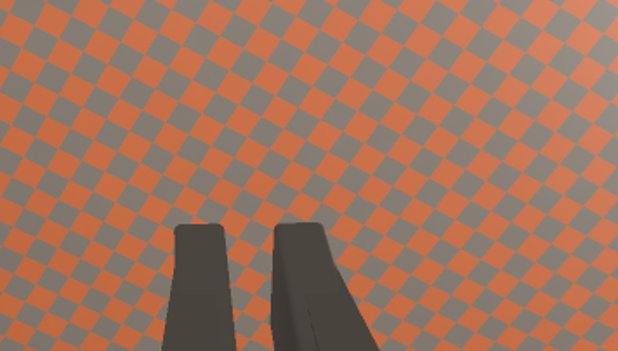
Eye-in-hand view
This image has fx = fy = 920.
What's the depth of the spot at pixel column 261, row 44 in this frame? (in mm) 450 millimeters.
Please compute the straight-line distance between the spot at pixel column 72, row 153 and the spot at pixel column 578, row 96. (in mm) 261 millimeters.
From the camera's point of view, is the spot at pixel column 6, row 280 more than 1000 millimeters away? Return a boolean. False
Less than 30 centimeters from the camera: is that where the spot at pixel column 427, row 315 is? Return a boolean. False
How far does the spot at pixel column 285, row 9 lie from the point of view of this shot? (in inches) 17.4 inches.
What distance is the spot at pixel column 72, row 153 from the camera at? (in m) 0.466 meters.
